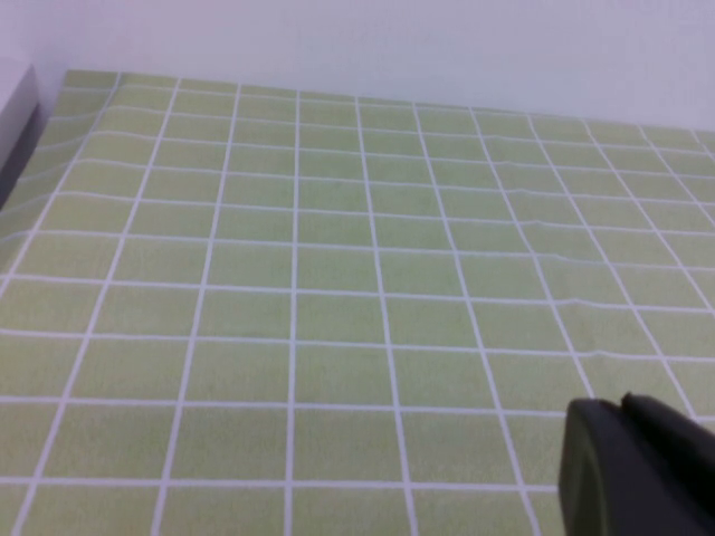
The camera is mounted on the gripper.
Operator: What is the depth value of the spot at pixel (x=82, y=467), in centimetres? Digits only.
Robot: 27.6
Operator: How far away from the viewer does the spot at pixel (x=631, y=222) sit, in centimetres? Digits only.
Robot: 48.1
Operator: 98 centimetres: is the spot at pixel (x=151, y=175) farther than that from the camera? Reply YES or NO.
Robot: NO
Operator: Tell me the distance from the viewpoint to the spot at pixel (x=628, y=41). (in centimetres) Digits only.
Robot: 58.0
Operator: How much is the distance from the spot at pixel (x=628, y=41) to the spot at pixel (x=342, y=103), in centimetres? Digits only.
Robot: 24.7
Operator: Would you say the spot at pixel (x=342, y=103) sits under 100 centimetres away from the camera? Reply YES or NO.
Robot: YES
